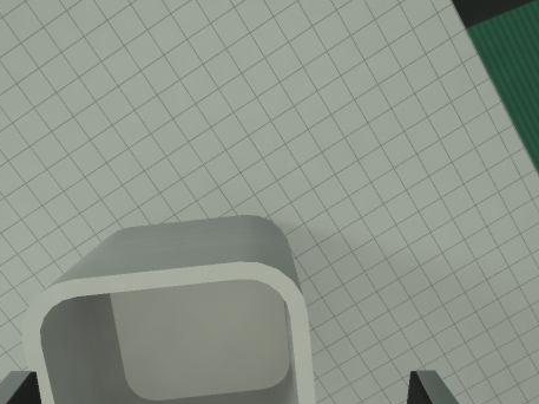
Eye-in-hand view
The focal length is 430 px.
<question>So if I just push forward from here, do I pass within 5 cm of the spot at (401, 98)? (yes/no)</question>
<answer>no</answer>
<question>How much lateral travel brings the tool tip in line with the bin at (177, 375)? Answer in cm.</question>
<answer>4.5 cm to the left</answer>
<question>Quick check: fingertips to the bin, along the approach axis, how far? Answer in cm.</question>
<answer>13.9 cm</answer>
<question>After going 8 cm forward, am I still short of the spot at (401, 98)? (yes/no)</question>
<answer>yes</answer>
